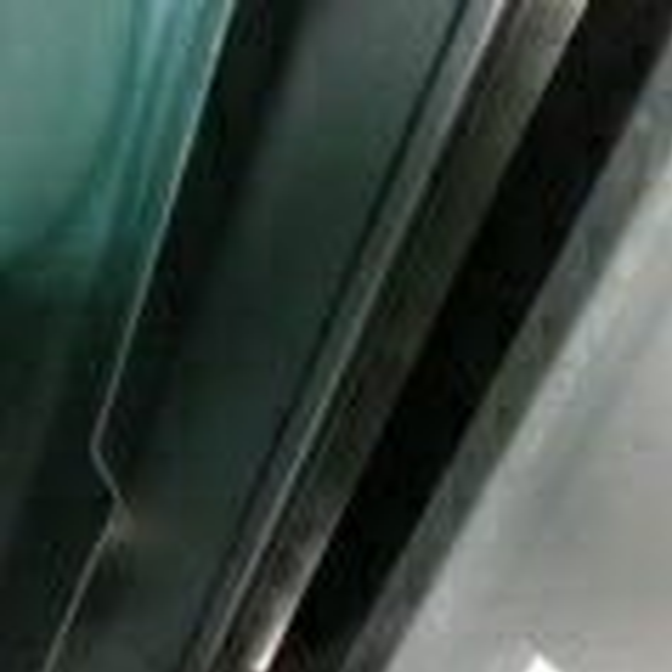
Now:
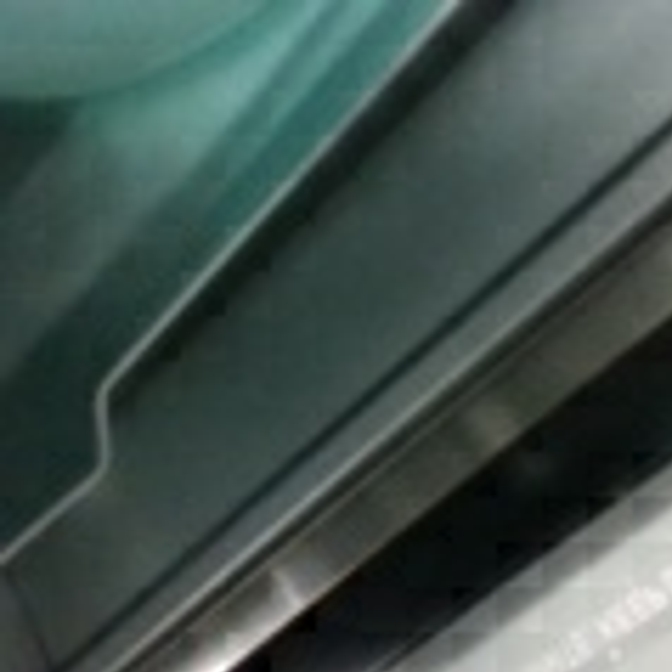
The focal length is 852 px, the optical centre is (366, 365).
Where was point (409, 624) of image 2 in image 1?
[400, 524]
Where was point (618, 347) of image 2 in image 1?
[455, 267]
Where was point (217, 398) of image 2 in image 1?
[201, 422]
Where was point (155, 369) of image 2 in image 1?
[148, 420]
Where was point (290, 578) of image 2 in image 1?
[307, 529]
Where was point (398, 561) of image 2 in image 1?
[375, 484]
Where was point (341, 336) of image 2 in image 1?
[267, 339]
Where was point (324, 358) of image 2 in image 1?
[263, 360]
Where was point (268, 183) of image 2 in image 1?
[135, 273]
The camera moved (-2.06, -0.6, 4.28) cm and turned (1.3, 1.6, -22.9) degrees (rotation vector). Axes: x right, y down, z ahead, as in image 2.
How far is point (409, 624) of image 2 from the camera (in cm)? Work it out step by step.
Match in image 1: (400, 524)
Lens distortion: small
Corrected for the turn = (400, 524) rotated by (-1.3, -1.6, 22.9) degrees = (308, 540)
Parallax in x = 308 - 409 = -101 px
Pixels from centre = 308 - 366 = -58 px
Depth = (focal length × move right - pixels from centre × move ahead) / parallax = (852 × (-2.06) - (-58) × 4.28) / (-101) = (-1755.12 - (-248.24)) / (-101) = -1506.88 / (-101) = 14.9 cm
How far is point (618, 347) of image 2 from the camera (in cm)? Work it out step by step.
Match in image 1: (455, 267)
Lens distortion: small
Corrected for the turn = (455, 267) rotated by (-1.3, -1.6, 22.9) degrees = (459, 324)
Parallax in x = 459 - 618 = -159 px
Pixels from centre = 459 - 366 = 93 px
Depth = (focal length × move right - pixels from centre × move ahead) / parallax = (852 × (-2.06) - 93 × 4.28) / (-159) = (-1755.12 - 398.04) / (-159) = -2153.16 / (-159) = 13.5 cm
